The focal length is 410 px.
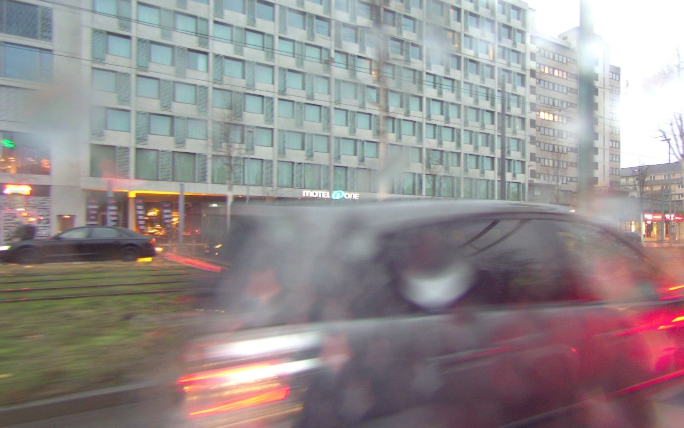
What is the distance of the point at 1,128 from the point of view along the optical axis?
104ft

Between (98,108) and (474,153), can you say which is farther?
(474,153)

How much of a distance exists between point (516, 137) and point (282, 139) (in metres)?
32.7

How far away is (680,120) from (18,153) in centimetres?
3168

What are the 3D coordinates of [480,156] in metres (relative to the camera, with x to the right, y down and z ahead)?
(17.27, -6.84, 50.13)

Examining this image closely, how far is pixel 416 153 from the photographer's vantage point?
4645cm

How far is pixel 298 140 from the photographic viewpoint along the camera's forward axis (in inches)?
1572

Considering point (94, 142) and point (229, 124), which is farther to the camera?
point (94, 142)

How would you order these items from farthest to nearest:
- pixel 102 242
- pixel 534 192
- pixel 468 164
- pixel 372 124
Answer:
pixel 534 192 > pixel 468 164 > pixel 102 242 > pixel 372 124

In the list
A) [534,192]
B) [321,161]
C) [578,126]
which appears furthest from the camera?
[534,192]

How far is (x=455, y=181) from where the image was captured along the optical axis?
48.4 metres

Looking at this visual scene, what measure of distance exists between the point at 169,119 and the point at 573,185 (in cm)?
3329

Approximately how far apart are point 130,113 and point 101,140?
291 cm

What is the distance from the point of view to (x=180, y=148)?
35.0m

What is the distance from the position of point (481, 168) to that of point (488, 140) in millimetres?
3676

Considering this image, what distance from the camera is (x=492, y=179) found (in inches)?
2014

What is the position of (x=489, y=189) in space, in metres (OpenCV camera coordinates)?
(18.90, -3.00, 51.14)

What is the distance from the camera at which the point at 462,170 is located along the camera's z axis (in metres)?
49.1

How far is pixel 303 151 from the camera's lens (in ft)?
131

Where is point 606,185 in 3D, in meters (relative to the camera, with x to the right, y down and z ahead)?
(48.50, -4.94, 72.31)

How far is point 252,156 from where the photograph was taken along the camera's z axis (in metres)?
37.9

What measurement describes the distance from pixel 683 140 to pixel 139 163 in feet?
114

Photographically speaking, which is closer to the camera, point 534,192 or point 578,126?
point 578,126
